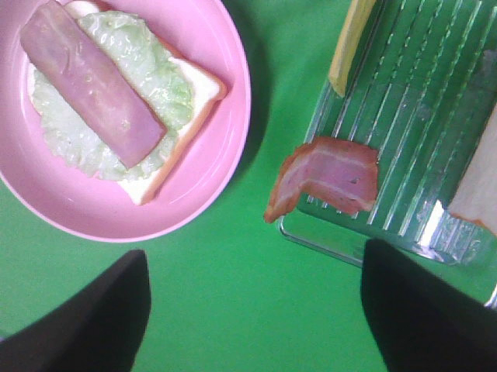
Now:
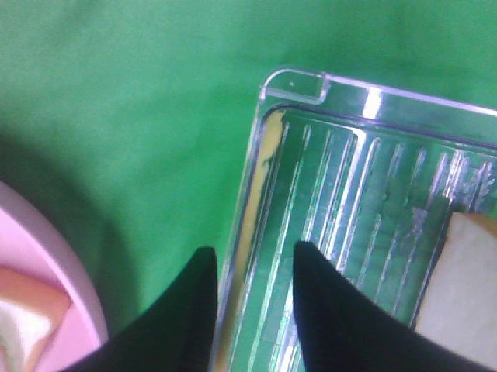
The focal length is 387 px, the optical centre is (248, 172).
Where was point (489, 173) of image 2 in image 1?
out of view
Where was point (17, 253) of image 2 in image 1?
[203, 50]
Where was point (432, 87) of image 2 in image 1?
out of view
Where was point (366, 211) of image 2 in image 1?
[447, 50]
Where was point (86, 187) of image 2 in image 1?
[252, 12]
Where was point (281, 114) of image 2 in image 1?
out of view
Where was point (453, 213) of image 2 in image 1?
out of view
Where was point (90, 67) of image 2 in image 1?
out of view
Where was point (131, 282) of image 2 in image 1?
[267, 85]
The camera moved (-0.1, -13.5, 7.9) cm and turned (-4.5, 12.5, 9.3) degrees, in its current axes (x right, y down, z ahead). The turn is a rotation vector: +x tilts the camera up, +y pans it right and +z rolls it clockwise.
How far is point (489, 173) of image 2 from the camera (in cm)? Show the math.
Match in image 1: out of view, so can't triangulate
Depth by eye: about 18.8 cm
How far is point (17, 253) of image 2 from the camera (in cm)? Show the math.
Match in image 1: (203, 50)
Lens distortion: small
Corrected for the turn = (203, 50) rotated by (4.5, -12.5, -9.3) degrees = (87, 24)
Shift in y = 24 - 253 = -229 px
Pixels from centre = 24 - 172 = -148 px
Depth = (focal length * move down - pixels from centre * move ahead) / shift = (387 * (-13.5) - (-148) * 7.9) / (-229) = (-5224.5 - (-1169.2)) / (-229) = -4055.3 / (-229) = 17.7 cm
